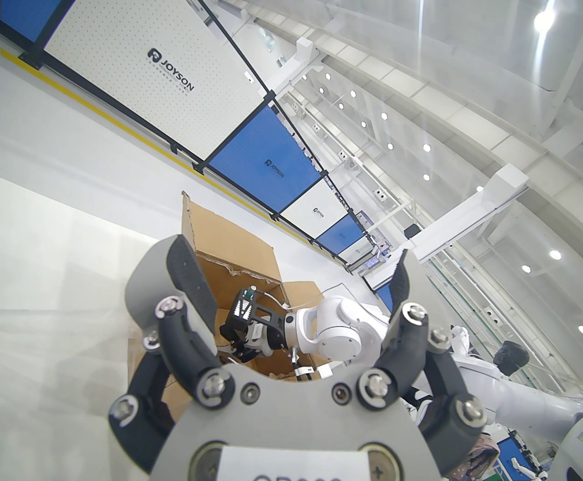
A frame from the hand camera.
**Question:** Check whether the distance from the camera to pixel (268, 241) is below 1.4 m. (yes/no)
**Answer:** no

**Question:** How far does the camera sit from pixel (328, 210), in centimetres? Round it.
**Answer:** roughly 392 cm

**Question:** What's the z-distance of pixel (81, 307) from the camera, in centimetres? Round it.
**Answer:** roughly 33 cm

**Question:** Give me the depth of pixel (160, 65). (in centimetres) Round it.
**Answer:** roughly 160 cm

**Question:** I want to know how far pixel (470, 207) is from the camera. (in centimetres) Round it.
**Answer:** roughly 602 cm

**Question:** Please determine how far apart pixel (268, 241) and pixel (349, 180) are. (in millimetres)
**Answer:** roughly 6683 mm

